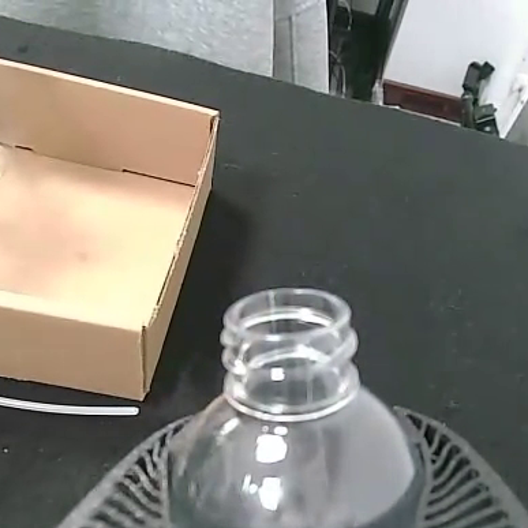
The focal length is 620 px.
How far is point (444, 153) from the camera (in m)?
0.405
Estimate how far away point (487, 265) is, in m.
0.349
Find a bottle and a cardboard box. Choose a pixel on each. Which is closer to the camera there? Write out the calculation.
Bottle: at (296, 474), depth ≈ 11.9 cm
Cardboard box: at (75, 248), depth ≈ 31.6 cm
Depths: 11.9 < 31.6
Answer: bottle
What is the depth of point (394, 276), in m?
0.332
